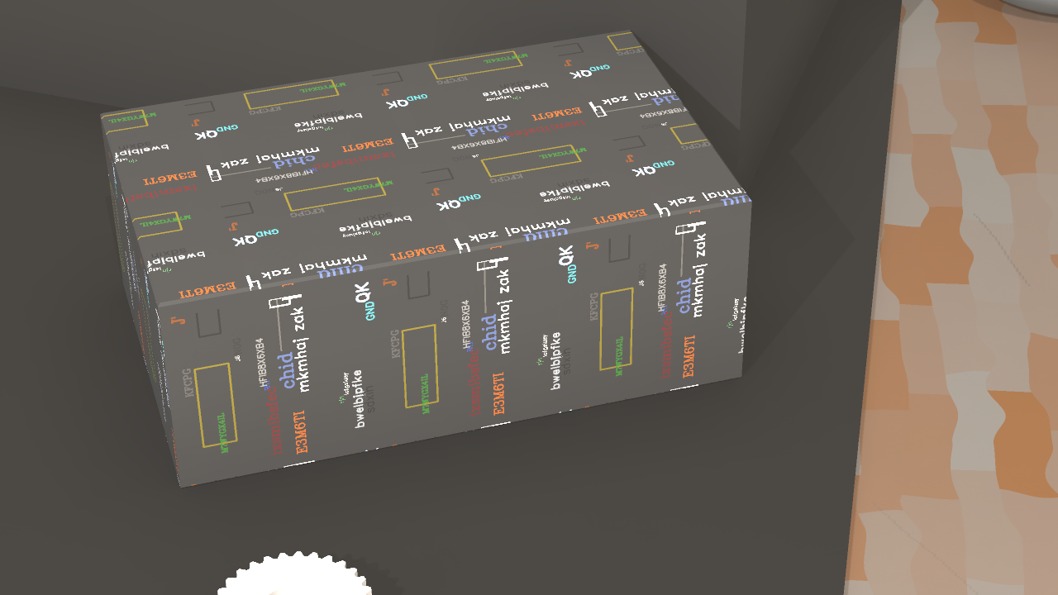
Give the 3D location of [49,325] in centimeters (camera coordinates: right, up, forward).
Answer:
(-14.5, -0.8, 68.9)

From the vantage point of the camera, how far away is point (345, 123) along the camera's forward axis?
0.66 metres

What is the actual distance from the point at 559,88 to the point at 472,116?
0.098ft

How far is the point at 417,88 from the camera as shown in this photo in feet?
2.23

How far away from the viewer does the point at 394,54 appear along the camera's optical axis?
0.74 m

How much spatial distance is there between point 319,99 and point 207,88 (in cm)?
11.3

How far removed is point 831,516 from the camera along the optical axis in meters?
0.61

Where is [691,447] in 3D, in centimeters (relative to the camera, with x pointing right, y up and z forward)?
(4.6, -4.2, 64.0)

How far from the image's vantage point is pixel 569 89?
2.221ft

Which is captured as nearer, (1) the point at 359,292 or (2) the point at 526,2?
(1) the point at 359,292

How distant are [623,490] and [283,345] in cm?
10.1

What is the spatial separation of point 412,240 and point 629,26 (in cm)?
13.3

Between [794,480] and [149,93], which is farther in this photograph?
[149,93]

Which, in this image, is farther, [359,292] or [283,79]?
[283,79]

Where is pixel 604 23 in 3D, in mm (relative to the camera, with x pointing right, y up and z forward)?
(24, 85, 710)

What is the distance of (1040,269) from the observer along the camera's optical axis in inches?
28.06

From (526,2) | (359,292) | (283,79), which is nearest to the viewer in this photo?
(359,292)

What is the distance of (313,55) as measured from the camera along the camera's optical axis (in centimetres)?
75.4

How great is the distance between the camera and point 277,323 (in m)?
0.60

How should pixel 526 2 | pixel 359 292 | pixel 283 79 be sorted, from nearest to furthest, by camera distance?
pixel 359 292 → pixel 526 2 → pixel 283 79

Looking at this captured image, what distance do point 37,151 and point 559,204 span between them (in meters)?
0.23

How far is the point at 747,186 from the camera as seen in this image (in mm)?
746

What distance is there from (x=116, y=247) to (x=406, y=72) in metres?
0.11
